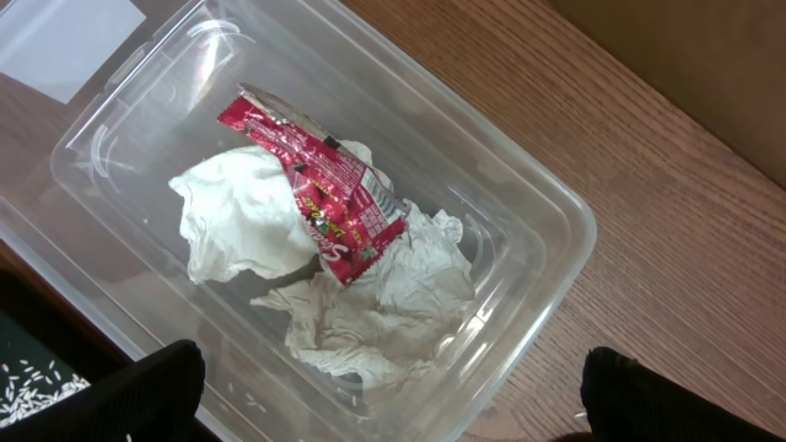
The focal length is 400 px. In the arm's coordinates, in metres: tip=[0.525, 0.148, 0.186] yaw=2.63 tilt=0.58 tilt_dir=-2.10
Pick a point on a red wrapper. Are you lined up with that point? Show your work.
Red wrapper: at (350, 209)
Spot straight below the gripper: (388, 305)
Error right in the image ≈ -0.025 m
Error up in the image ≈ 0.061 m
Image right, in the arm's axes = (cos(yaw), sin(yaw)) = (cos(2.63), sin(2.63)) = (-0.872, 0.490)
Image up, in the arm's axes = (-sin(yaw), cos(yaw)) = (-0.490, -0.872)
Move = error right × image right + error up × image up = -0.025 × (-0.872, 0.490) + 0.061 × (-0.490, -0.872) = (-0.008, -0.065) m
Goal = tip + move = (0.525, 0.148) + (-0.008, -0.065) = (0.517, 0.083) m
Length of the move = √((-0.008)² + (-0.065)²) = 0.065 m
Lined up (within 0.02 m)? 0.065 ≥ 0.02, so no
